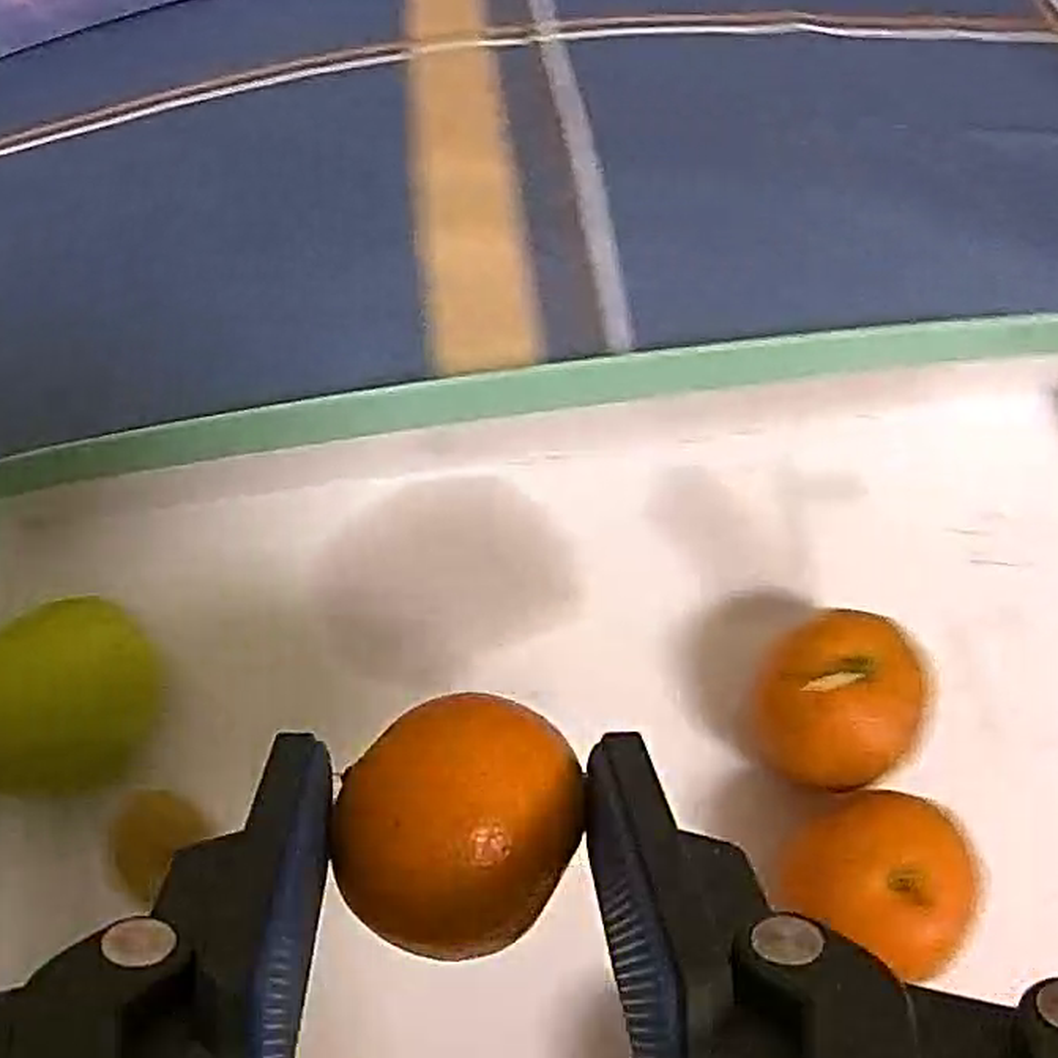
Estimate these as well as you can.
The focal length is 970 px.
Prompt: Estimate how far from the lens the orange at (456, 820) is.
Options: 19.9 cm | 5.2 cm | 10.2 cm
Response: 10.2 cm

Prompt: To grasp the orange at (456, 820), what opening width is needed?
Options: 9.6 cm | 6.3 cm | 4.1 cm | 2.7 cm
Response: 2.7 cm

